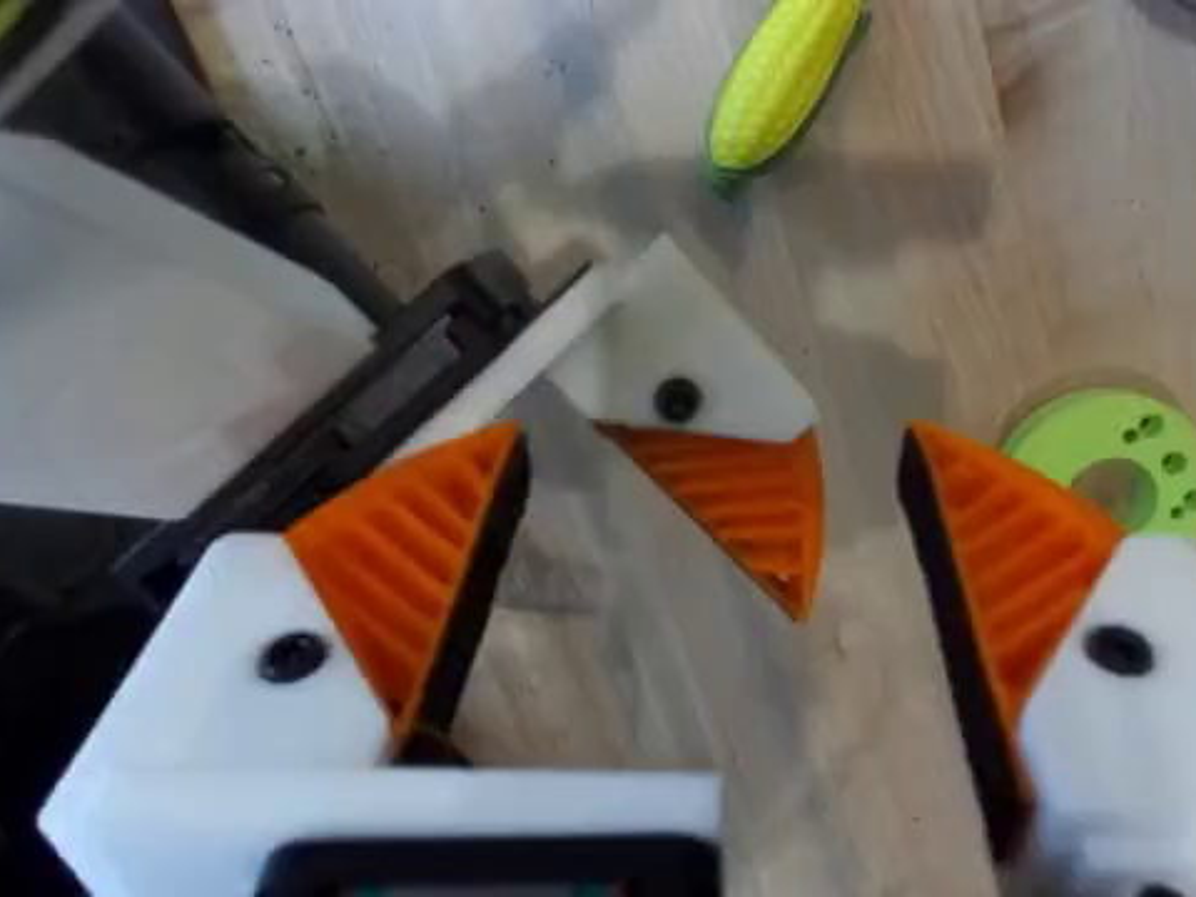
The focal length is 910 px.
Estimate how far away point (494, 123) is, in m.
0.360
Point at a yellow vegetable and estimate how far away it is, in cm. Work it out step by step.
Pixel: (778, 80)
Edges: (733, 61), (816, 106)
Size in the image = √((816 - 733)² + (106 - 61)²) = 94 px
True size ≈ 3.4 cm
Depth = focal length × true size / size in the image = 910 × 3.4 / 94 = 32.9 cm
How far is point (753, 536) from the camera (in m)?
0.221
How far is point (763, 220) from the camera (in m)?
0.368
